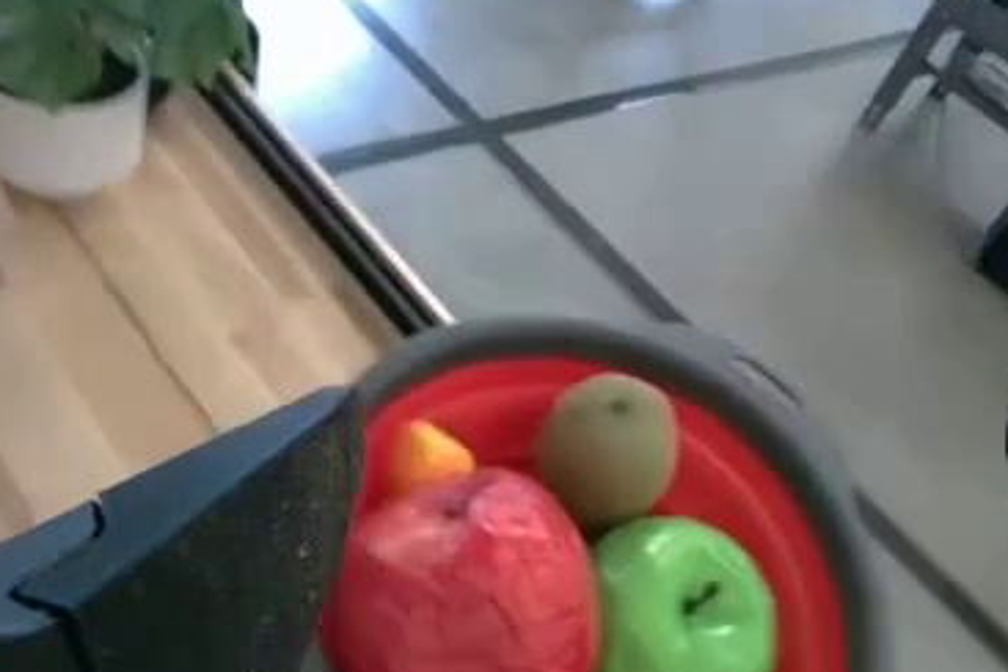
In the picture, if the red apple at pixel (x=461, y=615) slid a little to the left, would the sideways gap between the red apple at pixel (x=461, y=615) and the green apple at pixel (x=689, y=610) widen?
yes
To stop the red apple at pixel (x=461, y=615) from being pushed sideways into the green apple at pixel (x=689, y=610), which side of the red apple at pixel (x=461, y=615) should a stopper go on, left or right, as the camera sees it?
right
